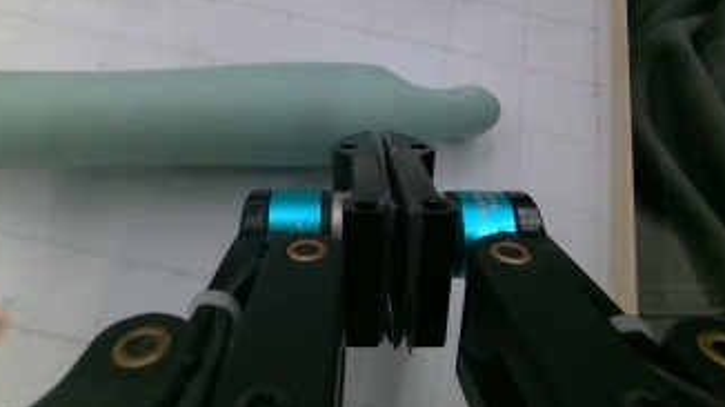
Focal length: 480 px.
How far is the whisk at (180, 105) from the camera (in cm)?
11.1
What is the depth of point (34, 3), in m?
0.14
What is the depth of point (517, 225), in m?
0.08
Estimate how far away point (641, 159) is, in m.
0.24
